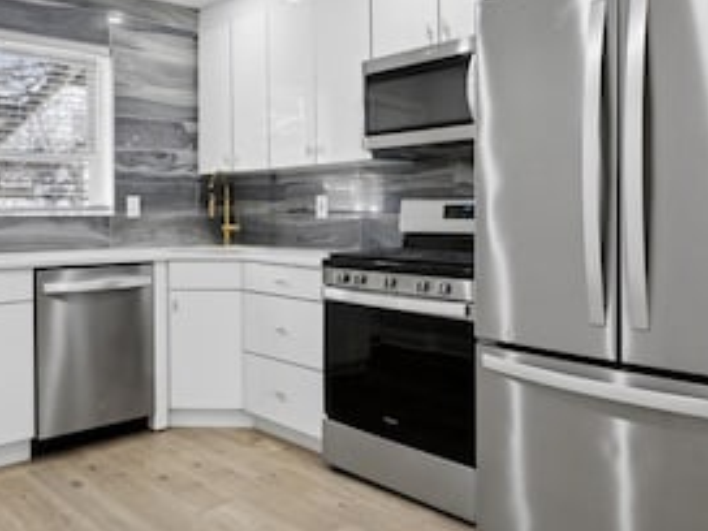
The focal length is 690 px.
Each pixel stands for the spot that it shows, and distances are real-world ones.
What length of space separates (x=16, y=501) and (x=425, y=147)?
2.29 m

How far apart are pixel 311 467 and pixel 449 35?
6.60 feet

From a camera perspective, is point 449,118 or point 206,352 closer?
point 449,118

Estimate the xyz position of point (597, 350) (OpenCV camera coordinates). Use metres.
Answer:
(0.66, 0.22, 2.04)

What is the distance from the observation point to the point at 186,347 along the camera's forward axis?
3.64 meters

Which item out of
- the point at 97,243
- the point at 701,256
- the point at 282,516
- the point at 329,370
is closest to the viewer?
the point at 701,256

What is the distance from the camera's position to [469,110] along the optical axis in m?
2.82

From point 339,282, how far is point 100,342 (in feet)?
4.16

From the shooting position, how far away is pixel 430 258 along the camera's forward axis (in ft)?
9.09

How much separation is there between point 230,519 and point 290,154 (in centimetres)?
192

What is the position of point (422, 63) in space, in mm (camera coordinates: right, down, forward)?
(274, -865, 2923)

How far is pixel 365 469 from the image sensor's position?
2988 mm

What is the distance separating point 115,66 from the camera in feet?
13.0

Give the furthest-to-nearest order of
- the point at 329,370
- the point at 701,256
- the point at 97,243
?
1. the point at 97,243
2. the point at 329,370
3. the point at 701,256

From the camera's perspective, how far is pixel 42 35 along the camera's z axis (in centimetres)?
364

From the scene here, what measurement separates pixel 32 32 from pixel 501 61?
2734 mm

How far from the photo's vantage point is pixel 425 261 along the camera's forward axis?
8.90ft

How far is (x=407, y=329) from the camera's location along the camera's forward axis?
276 centimetres

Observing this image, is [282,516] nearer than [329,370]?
Yes

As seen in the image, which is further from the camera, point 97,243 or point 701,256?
point 97,243

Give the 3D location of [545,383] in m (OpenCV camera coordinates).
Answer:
(0.54, 0.34, 2.14)

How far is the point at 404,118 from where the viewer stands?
3.05 m

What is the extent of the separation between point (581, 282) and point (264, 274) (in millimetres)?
1840
